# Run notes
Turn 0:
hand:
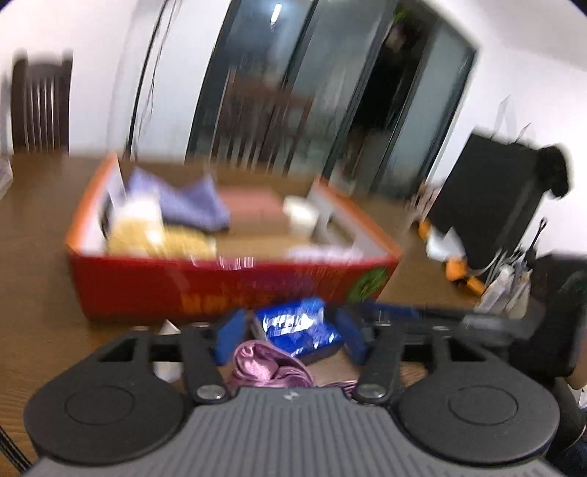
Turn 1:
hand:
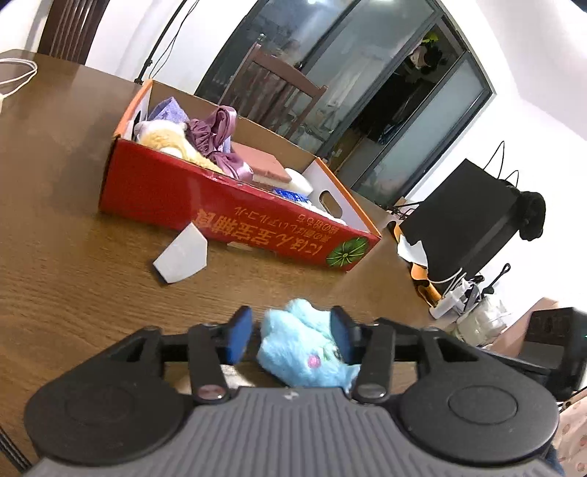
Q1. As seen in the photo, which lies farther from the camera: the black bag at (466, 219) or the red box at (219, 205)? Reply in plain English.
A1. The black bag is more distant.

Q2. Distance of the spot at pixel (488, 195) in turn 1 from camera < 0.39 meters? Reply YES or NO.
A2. NO

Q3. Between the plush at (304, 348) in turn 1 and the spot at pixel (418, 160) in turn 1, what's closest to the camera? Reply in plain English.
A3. It looks like the plush at (304, 348) in turn 1 is nearer.

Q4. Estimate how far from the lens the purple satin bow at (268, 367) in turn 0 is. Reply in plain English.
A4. Close to 0.154 meters.

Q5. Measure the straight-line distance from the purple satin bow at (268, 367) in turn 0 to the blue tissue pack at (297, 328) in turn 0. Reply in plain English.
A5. My estimate is 0.072 meters.

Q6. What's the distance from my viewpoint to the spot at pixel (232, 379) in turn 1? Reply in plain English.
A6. Depth: 0.165 meters.

